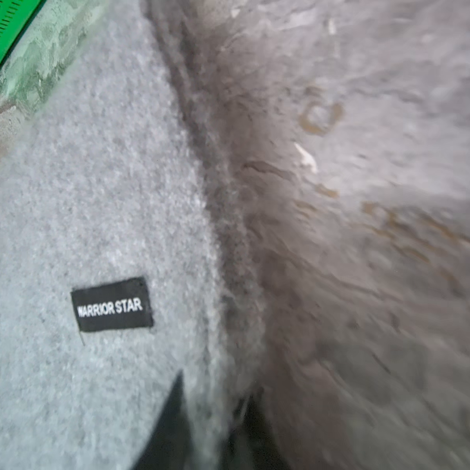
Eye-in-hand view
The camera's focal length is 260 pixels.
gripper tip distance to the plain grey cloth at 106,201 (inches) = 3.1
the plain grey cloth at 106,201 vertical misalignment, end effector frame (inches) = 1.9 up
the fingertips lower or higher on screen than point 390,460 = higher
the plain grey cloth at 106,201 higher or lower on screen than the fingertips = higher
